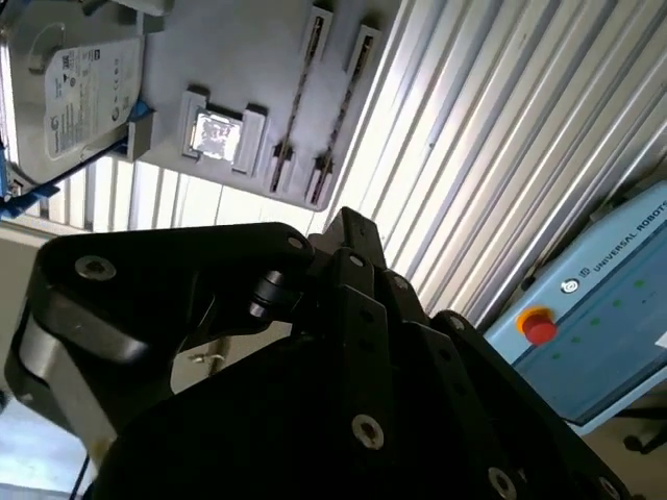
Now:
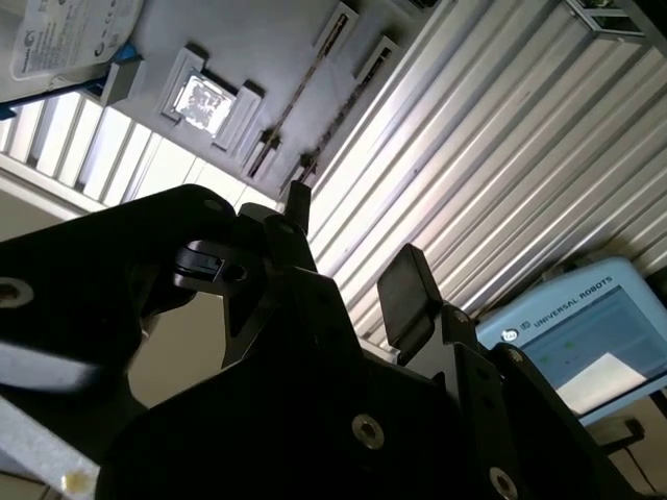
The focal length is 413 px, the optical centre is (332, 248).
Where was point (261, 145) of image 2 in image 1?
[275, 159]
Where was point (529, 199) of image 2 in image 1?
[556, 142]
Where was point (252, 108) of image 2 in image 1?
[260, 128]
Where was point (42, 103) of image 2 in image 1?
[84, 172]
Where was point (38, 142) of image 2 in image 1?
[89, 207]
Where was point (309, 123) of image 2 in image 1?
[315, 127]
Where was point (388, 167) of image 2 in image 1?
[402, 148]
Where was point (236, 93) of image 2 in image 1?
[241, 118]
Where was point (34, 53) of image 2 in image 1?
[62, 134]
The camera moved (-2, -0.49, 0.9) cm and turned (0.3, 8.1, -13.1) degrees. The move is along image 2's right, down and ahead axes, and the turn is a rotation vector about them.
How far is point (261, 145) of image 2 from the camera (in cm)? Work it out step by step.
Match in image 1: (275, 159)
Lens distortion: small
Corrected for the turn = (275, 159) rotated by (-0.3, -8.1, 13.1) degrees = (237, 141)
Parallax in x = 237 - 261 = -24 px
Pixels from centre = 237 - 332 = -95 px
Depth = (focal length × move right - pixels from centre × move ahead) / parallax = (413 × (-2) - (-95) × 0.9) / (-24) = (-826 - (-85.5)) / (-24) = -740.5 / (-24) = 30.9 cm
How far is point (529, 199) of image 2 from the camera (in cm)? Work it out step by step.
Match in image 1: (556, 142)
Lens distortion: small
Corrected for the turn = (556, 142) rotated by (-0.3, -8.1, 13.1) degrees = (502, 195)
Parallax in x = 502 - 529 = -27 px
Pixels from centre = 502 - 332 = 170 px
Depth = (focal length × move right - pixels from centre × move ahead) / parallax = (413 × (-2) - 170 × 0.9) / (-27) = (-826 - 153) / (-27) = -979 / (-27) = 36.3 cm
